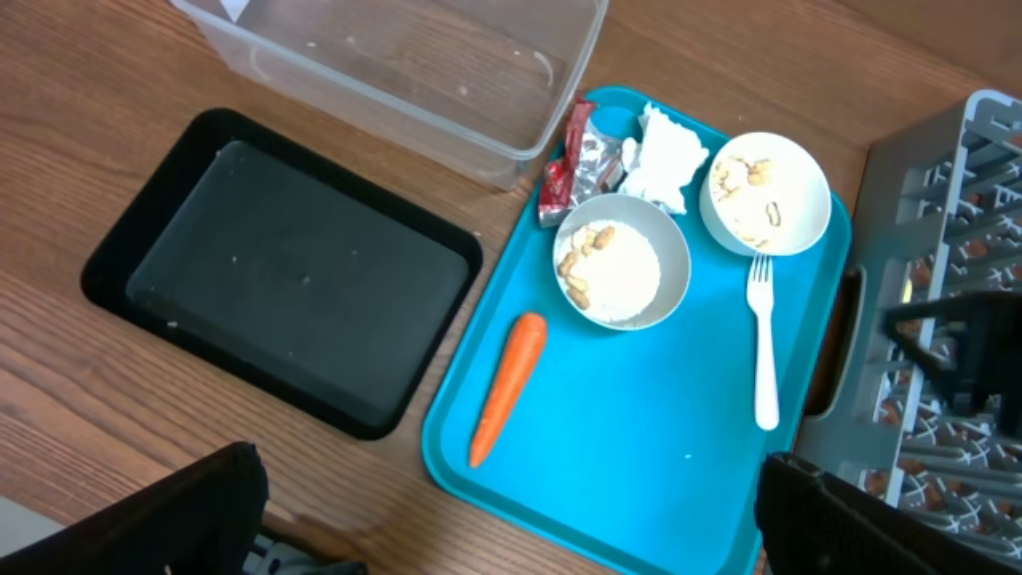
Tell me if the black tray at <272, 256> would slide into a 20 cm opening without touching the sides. No
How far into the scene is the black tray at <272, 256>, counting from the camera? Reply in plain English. It's 44.7 cm away.
